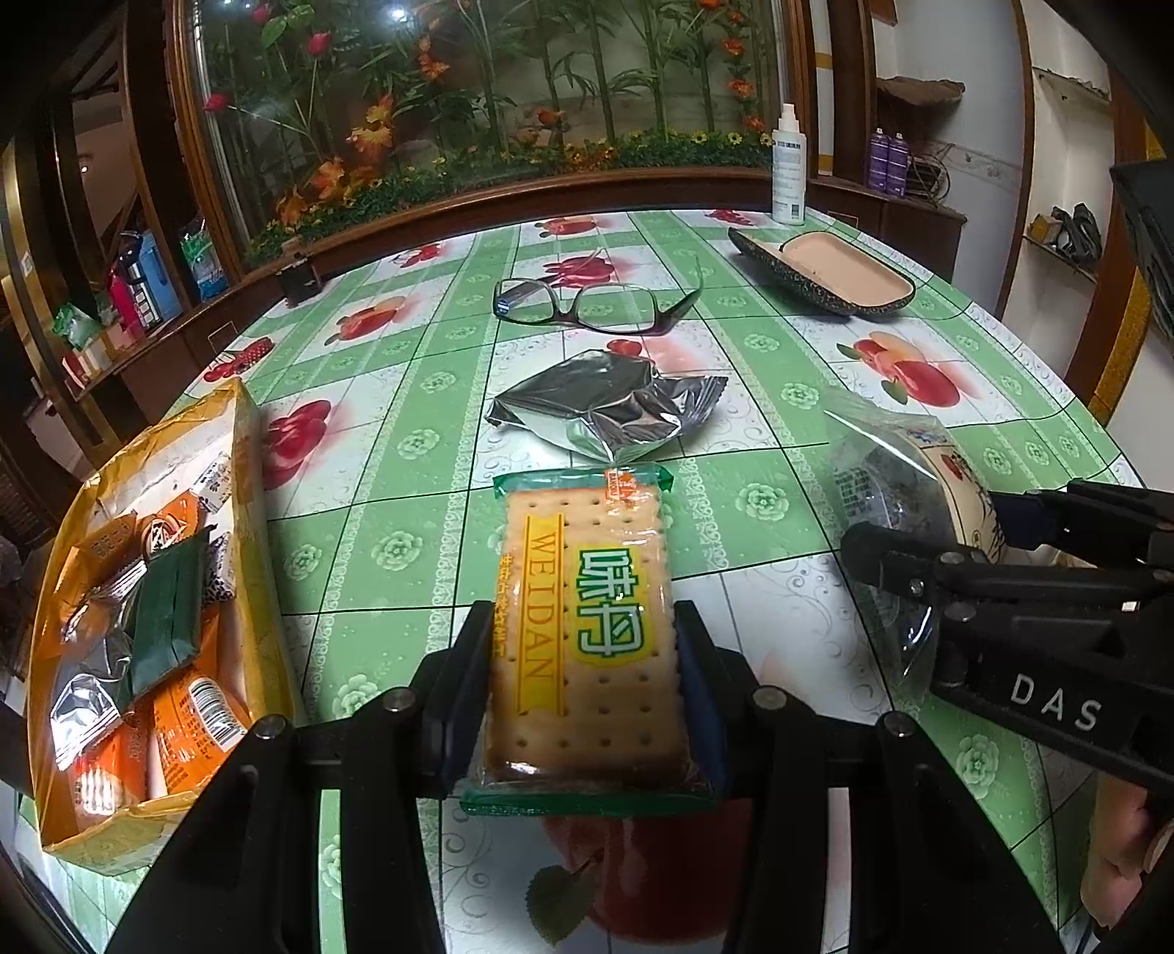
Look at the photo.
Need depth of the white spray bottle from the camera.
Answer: approx. 42.0 cm
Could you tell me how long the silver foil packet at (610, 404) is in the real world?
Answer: approx. 8.5 cm
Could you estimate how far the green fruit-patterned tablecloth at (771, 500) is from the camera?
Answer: approx. 17.4 cm
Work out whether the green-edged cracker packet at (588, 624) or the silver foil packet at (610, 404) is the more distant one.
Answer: the silver foil packet
